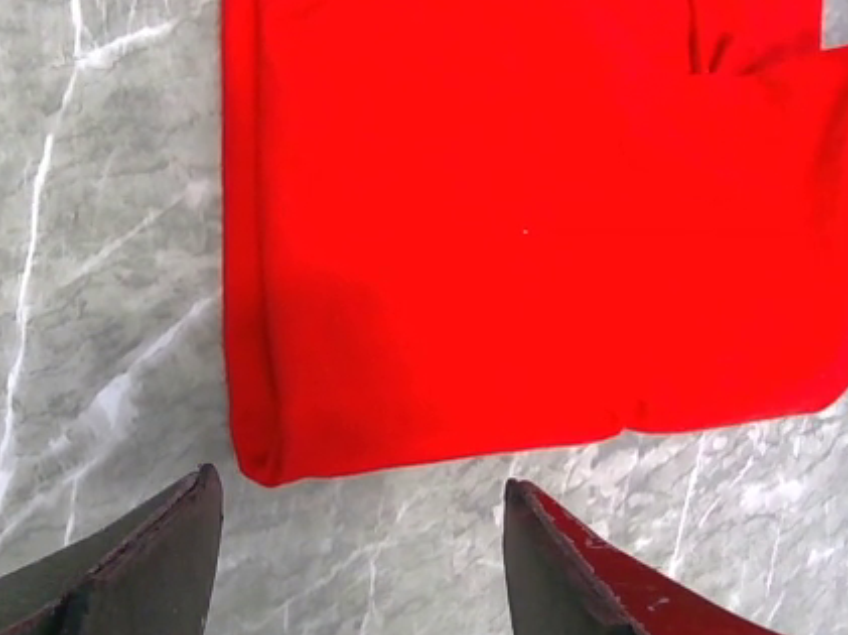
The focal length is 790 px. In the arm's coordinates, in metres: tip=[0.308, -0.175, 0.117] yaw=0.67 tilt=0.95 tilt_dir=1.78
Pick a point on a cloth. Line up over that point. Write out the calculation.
Cloth: pixel (562, 182)
Spot straight below the gripper: (192, 437)
Offset right in the image ≈ 0.132 m
Offset up in the image ≈ 0.088 m
Image right, in the arm's axes = (cos(yaw), sin(yaw)) = (cos(0.67), sin(0.67)) = (0.784, 0.621)
Image up, in the arm's axes = (-sin(yaw), cos(yaw)) = (-0.621, 0.784)
Move = offset right · image right + offset up · image up = 0.132 · (0.784, 0.621) + 0.088 · (-0.621, 0.784) = (0.049, 0.151) m
New position = tip + move = (0.308, -0.175) + (0.049, 0.151) = (0.357, -0.024) m
Distance to move = √(0.049² + 0.151²) = 0.159 m
Lined up already (within 0.02 m)? 0.159 ≥ 0.02, so no
